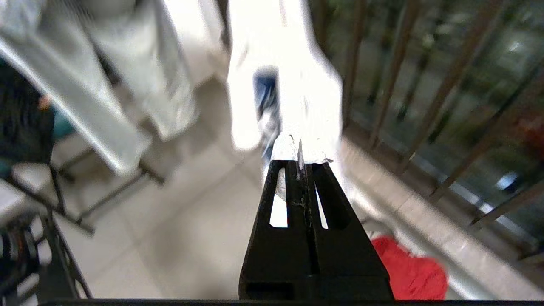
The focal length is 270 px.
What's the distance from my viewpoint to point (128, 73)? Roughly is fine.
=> 0.84 meters
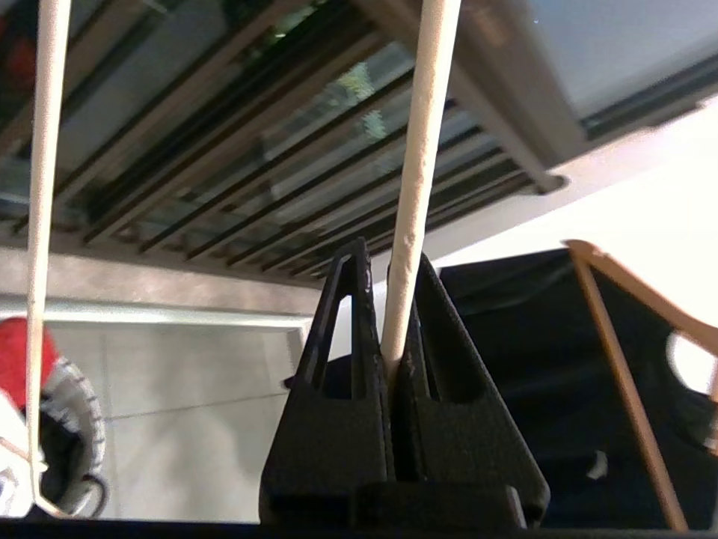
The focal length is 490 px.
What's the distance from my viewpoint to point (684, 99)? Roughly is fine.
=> 1.11 meters
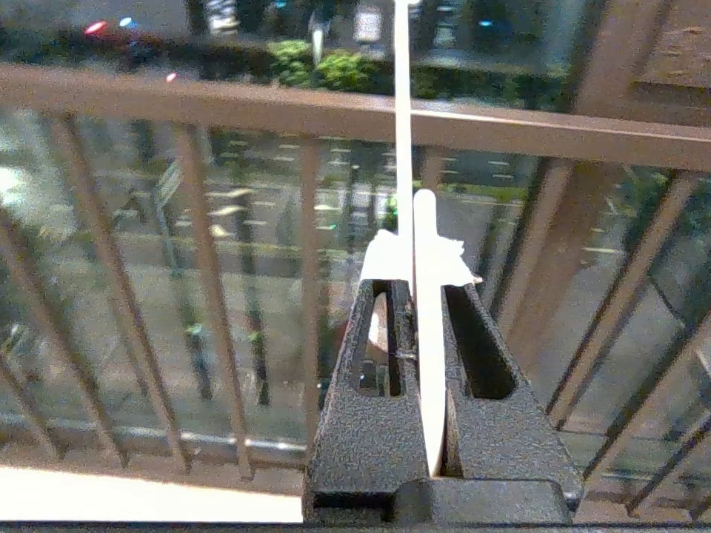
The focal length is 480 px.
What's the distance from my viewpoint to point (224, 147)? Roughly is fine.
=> 0.50 meters
